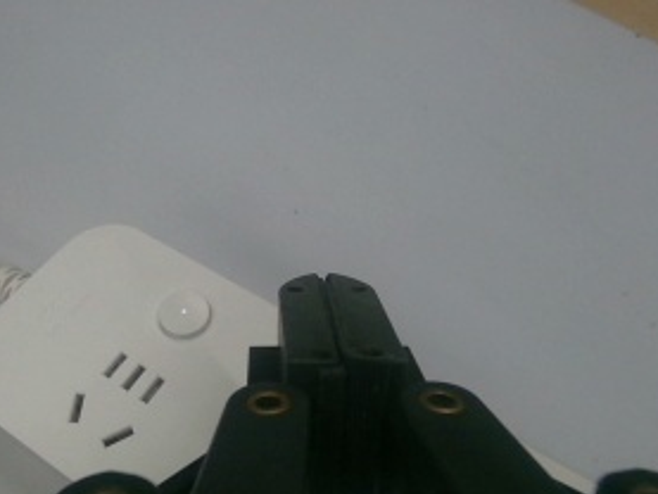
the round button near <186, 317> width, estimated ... 14 mm
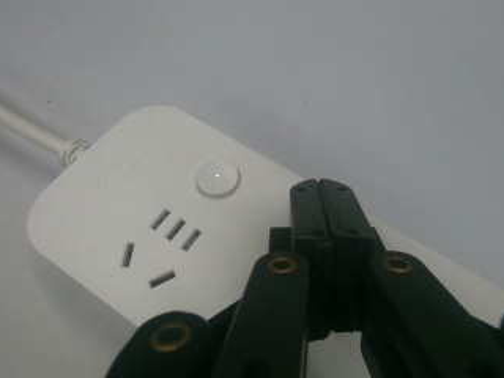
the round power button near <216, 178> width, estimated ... 14 mm
